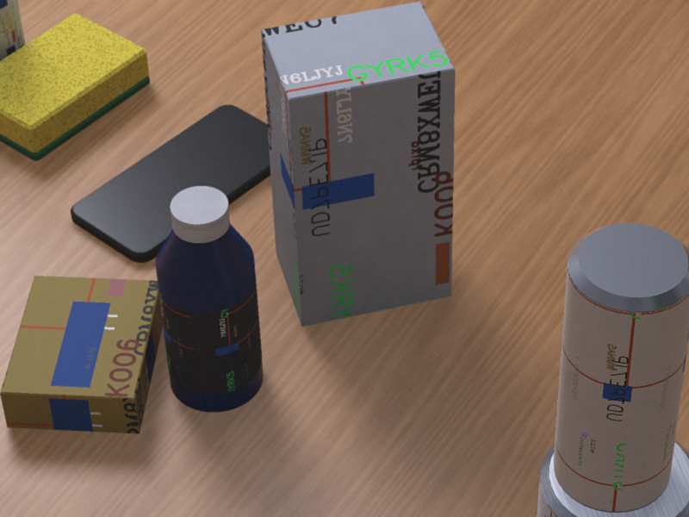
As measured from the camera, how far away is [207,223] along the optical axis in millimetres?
1001

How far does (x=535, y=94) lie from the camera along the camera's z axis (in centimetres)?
127.9

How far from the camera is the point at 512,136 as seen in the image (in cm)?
124.8

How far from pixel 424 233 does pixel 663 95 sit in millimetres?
255

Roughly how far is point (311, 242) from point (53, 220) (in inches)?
7.80

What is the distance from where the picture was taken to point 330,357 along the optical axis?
1.109 meters

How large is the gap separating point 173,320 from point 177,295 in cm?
2.2

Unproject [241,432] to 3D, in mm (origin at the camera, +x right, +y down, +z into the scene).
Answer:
(-56, 95, 1069)

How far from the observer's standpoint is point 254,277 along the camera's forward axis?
104.1cm

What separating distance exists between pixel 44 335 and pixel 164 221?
0.131m

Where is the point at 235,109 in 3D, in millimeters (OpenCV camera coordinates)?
(-70, -96, 1263)

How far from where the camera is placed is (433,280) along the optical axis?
112.9cm

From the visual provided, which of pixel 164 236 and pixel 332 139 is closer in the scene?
pixel 332 139

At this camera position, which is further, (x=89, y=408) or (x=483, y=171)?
(x=483, y=171)

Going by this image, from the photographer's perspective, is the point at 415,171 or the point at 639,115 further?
the point at 639,115

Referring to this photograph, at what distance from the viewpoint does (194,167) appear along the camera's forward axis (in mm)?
1221

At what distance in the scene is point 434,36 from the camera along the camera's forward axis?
1049 mm
